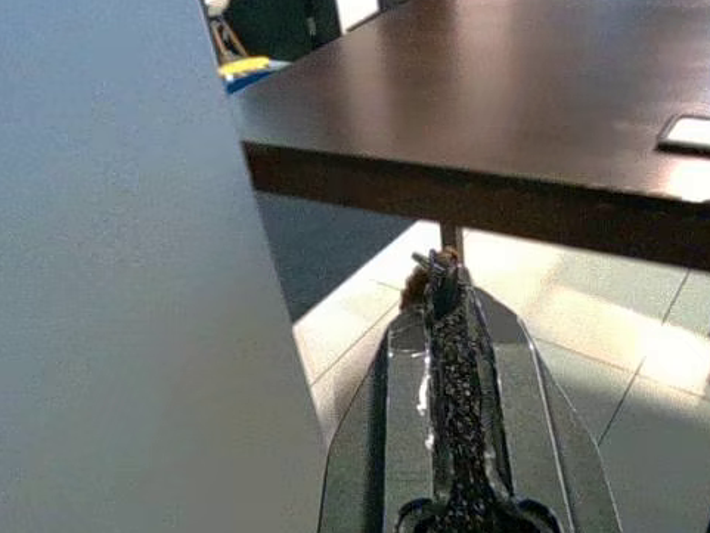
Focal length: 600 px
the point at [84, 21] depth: 44.1 cm
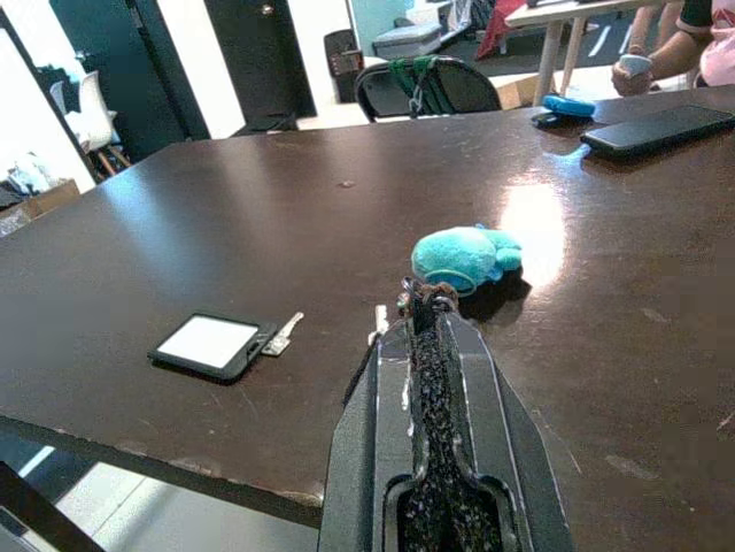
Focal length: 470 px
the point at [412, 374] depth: 8.5 cm
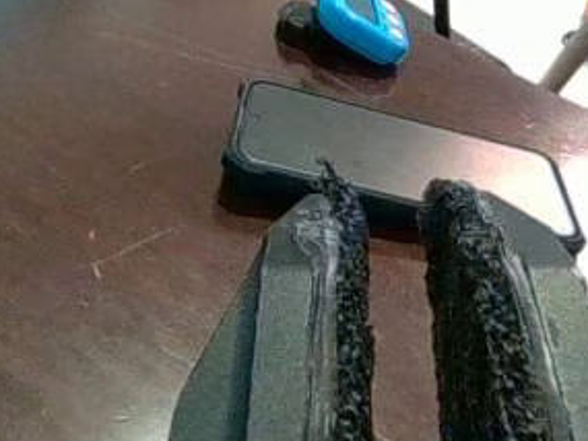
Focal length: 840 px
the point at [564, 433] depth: 7.1 cm
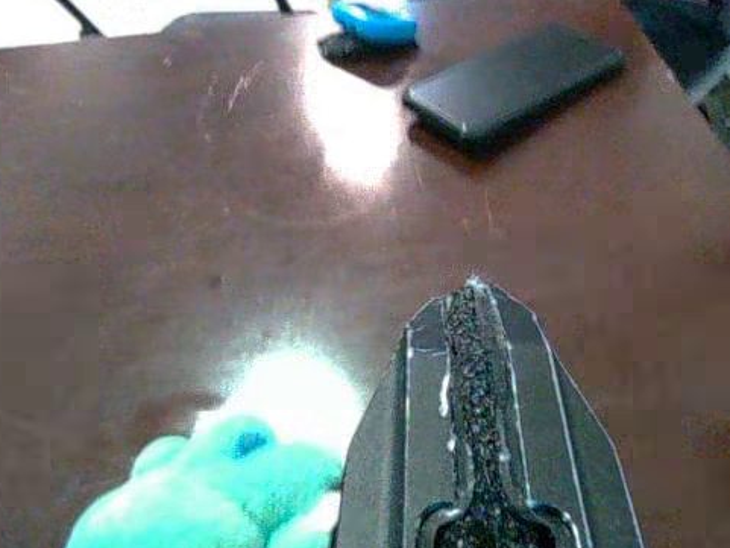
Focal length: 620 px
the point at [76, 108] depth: 49.6 cm
